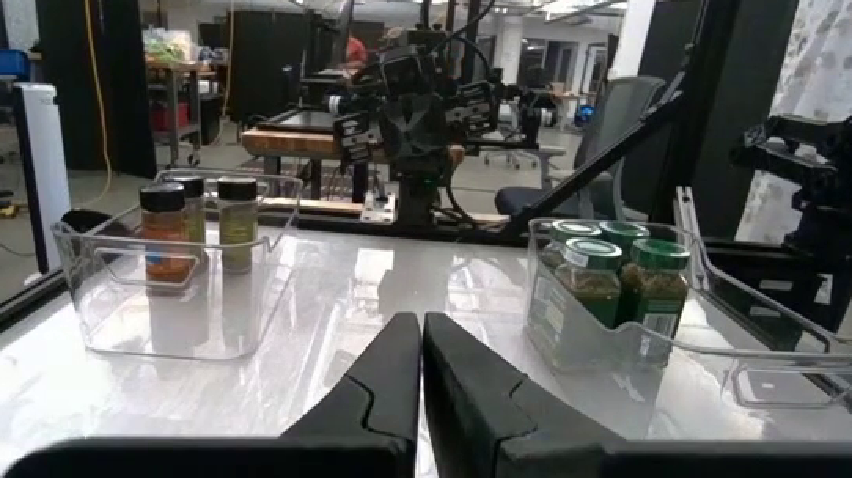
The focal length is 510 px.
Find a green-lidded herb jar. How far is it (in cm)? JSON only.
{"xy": [588, 277], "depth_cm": 42.4}
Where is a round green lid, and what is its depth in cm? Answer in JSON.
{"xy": [568, 228], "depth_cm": 46.4}
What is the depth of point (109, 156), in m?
3.77
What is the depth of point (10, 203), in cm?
332.7
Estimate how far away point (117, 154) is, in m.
3.78
